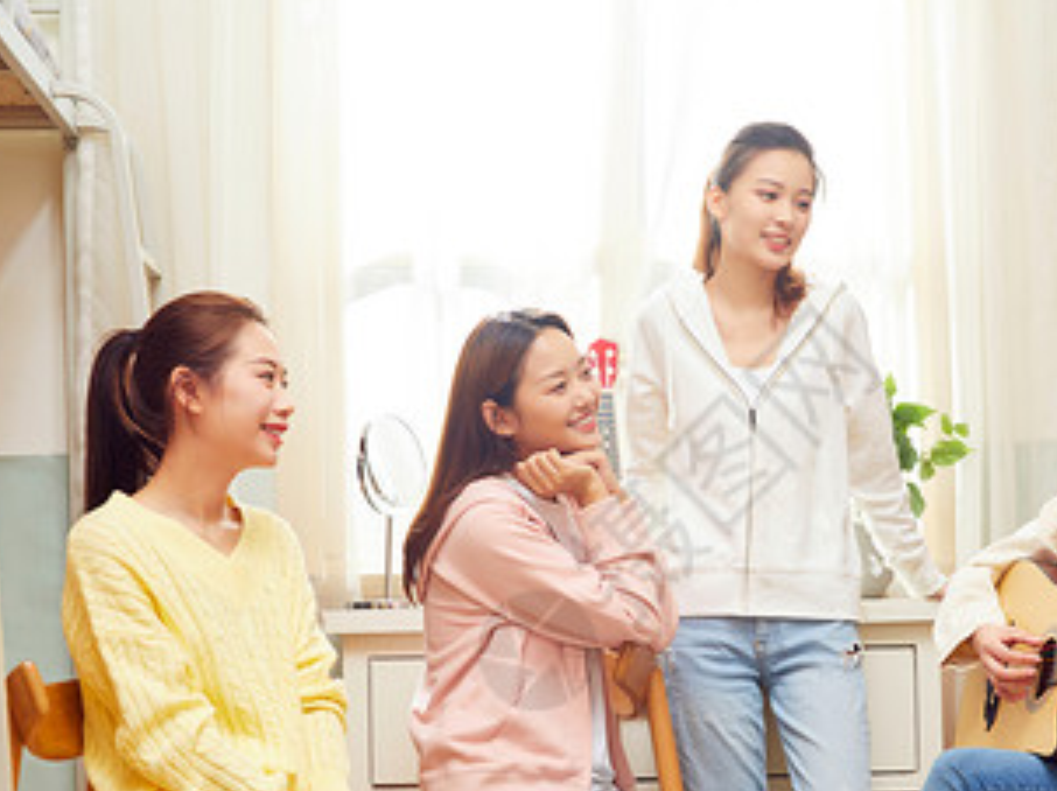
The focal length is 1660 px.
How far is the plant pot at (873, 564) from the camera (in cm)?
278.1
